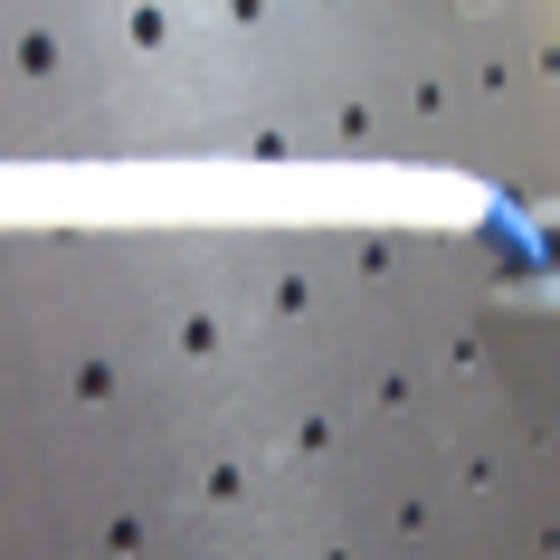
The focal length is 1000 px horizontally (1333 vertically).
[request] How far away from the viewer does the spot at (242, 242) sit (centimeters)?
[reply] 21.2 cm
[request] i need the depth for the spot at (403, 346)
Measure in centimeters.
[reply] 23.9 cm
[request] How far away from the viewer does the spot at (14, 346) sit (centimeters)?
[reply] 18.3 cm
